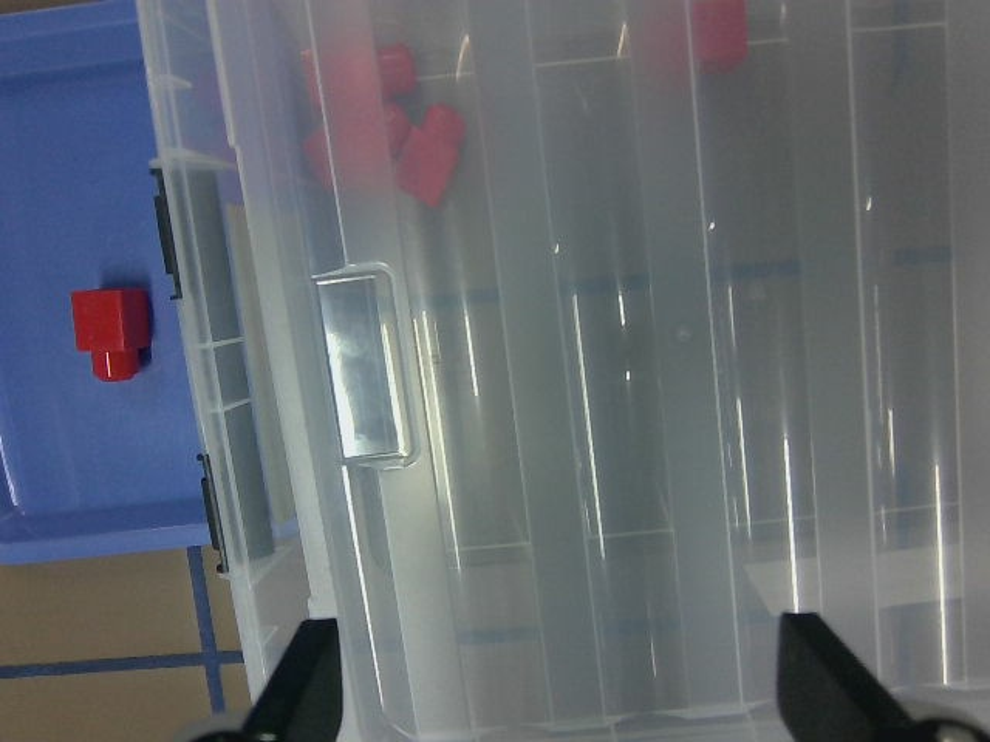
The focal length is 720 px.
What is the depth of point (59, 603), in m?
0.496
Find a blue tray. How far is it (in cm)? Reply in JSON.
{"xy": [62, 186], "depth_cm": 45.0}
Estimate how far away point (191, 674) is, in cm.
50.3
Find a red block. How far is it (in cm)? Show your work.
Pixel: (112, 328)
Edge pixels: (110, 287), (115, 380)
Size in pixels = sqrt((115 - 110)**2 + (380 - 287)**2) = 93 px
Actual size ~ 5.8 cm
Depth = focal length * actual size / size in pixels = 720 * 5.8 / 93 = 44.9 cm
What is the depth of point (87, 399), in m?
0.471
